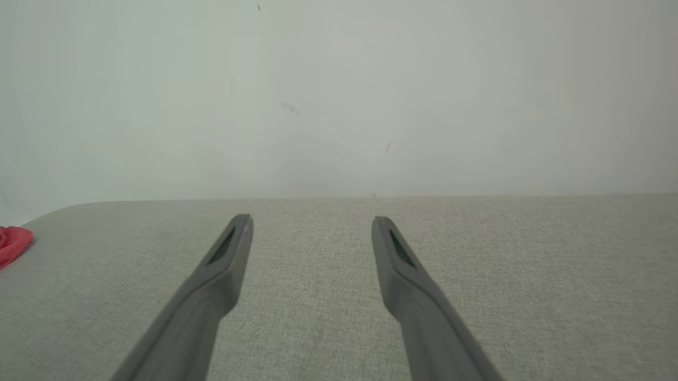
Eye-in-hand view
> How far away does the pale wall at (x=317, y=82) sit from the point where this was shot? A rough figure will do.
The depth is 47 centimetres.
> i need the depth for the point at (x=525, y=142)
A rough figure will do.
Around 46 centimetres.
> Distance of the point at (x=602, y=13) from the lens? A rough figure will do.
About 37 centimetres.
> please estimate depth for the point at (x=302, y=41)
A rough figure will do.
45 centimetres, roughly.
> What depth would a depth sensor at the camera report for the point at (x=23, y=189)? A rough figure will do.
It's 78 centimetres away.
